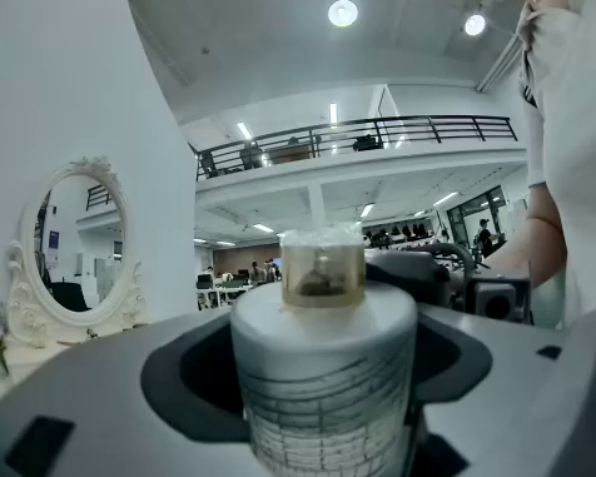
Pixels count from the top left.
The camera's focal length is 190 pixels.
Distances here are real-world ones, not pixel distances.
Next, the distance between the spot at (202, 80) and the spot at (192, 269).
Answer:
~4.43 meters
Estimate the distance between the camera and the spot at (192, 269).
Answer:
~1.29 meters
From where the camera is, is the spot at (302, 46) the more distant one compared to the spot at (202, 80)? Yes or no?
Answer:
No
